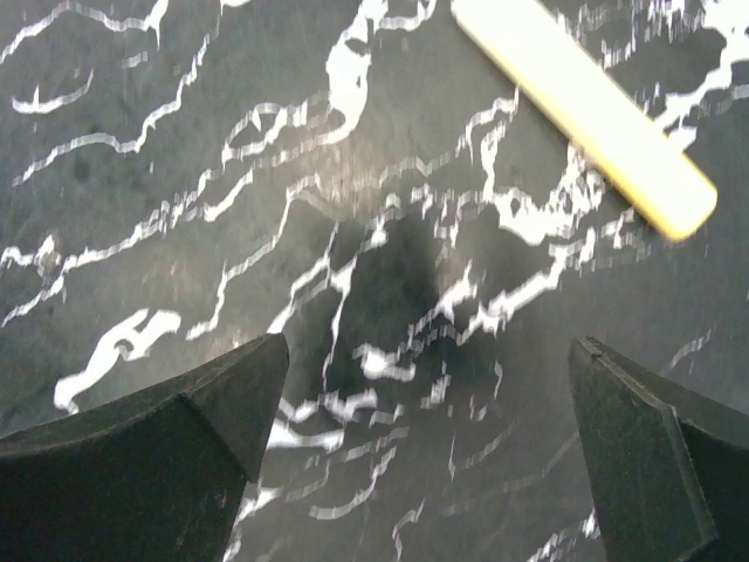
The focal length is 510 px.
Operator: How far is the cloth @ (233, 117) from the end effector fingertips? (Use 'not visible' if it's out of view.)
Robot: not visible
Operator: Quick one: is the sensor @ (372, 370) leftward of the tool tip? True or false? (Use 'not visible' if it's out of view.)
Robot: not visible
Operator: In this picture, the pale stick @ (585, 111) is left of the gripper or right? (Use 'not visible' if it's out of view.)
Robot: right
